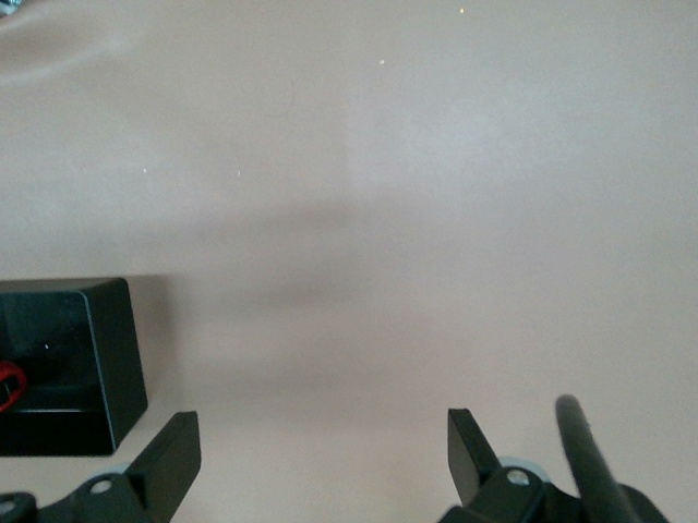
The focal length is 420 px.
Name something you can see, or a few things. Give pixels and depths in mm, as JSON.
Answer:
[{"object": "box", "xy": [64, 359], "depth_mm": 659}]

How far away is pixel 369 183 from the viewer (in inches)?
22.51

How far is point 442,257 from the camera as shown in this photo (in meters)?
0.584

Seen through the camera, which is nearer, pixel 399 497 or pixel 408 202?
pixel 408 202

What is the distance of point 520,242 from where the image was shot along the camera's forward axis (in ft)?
1.870

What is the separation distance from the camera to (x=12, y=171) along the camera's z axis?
613mm

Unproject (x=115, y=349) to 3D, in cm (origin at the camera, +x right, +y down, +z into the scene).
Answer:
(-32.8, 11.9, 58.1)

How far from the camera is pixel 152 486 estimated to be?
115 mm

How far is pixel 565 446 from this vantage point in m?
0.119

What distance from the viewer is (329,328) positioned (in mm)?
620

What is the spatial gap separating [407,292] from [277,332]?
0.661 feet

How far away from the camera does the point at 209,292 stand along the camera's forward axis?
2.051 feet

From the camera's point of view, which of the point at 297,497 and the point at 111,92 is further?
the point at 297,497

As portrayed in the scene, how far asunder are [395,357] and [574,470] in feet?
1.718

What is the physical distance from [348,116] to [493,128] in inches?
7.43

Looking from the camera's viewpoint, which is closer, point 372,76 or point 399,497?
point 372,76

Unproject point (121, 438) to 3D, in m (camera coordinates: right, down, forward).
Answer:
(-0.323, 0.246, 0.587)

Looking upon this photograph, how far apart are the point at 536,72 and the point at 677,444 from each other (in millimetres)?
565
